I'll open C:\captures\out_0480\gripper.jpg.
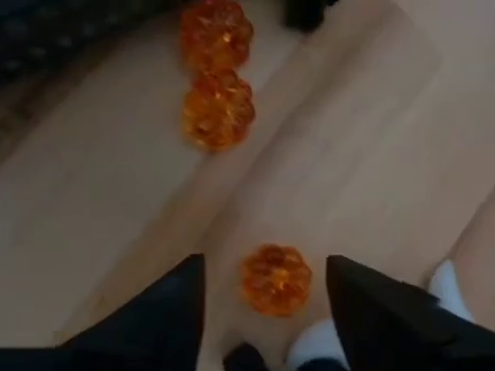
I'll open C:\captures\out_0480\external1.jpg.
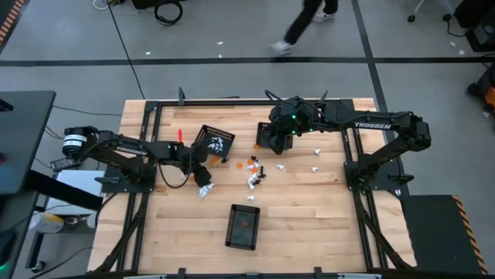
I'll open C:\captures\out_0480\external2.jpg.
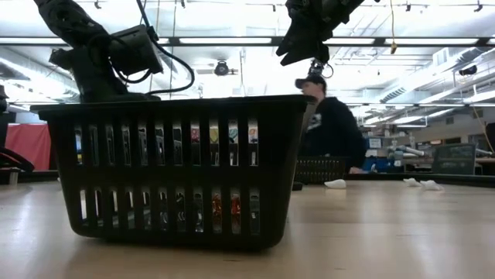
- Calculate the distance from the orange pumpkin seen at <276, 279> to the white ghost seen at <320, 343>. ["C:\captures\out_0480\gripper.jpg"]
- 2.9 cm
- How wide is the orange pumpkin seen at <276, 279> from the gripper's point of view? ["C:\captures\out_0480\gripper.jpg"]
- 2.2 cm
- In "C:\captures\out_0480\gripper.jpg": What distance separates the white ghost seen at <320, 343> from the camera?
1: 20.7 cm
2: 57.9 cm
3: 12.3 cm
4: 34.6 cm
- 3
